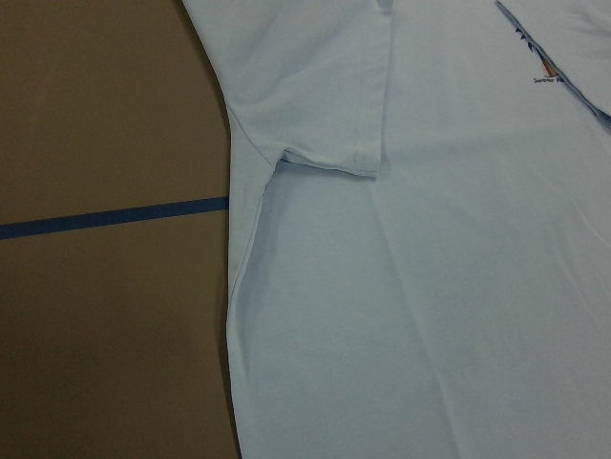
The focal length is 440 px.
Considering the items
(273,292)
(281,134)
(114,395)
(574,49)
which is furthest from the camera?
(574,49)

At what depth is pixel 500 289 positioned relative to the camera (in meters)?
0.341

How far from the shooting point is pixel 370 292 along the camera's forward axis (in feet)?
1.055

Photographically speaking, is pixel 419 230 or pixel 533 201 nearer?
pixel 419 230

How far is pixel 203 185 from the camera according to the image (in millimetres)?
323

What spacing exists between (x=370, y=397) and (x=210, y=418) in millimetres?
106

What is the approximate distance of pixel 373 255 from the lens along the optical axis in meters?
0.330

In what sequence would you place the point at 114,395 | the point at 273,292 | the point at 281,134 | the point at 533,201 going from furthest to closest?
the point at 533,201
the point at 281,134
the point at 273,292
the point at 114,395

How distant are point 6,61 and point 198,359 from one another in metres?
0.258

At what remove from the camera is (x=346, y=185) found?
13.54 inches

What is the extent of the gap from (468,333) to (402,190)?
0.118 m

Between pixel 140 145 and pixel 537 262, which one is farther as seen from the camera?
pixel 537 262

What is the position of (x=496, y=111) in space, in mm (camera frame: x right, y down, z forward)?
(169, -107, 394)

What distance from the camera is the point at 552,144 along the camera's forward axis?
39.4 cm

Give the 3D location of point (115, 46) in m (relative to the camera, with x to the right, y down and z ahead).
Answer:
(-0.148, -0.144, 0.344)

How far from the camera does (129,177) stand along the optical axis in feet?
1.029

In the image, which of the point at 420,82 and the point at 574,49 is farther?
the point at 574,49

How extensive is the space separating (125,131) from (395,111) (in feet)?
0.703

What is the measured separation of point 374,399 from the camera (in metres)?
0.299

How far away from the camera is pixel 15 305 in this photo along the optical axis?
0.274 meters

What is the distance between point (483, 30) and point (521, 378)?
0.317m

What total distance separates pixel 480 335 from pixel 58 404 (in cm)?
28.4

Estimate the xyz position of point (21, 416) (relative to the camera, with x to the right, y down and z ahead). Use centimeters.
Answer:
(-16.6, 10.7, 25.7)
